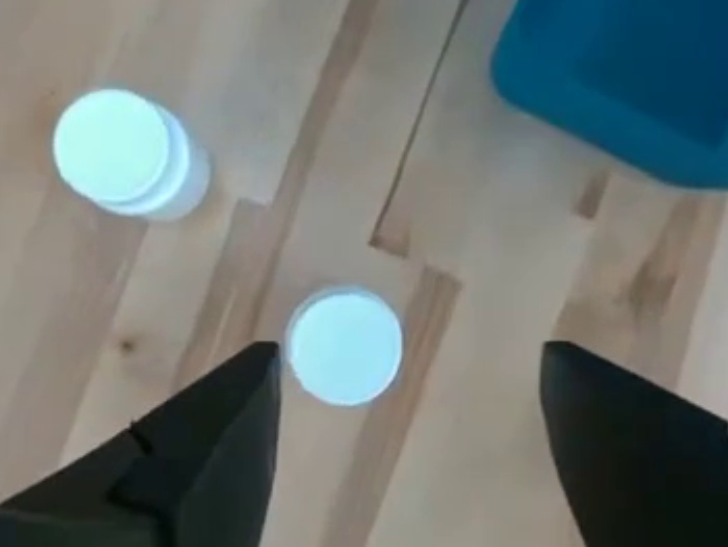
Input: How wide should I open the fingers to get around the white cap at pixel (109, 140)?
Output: 3.5 cm
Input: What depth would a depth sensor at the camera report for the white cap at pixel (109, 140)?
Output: 20.8 cm
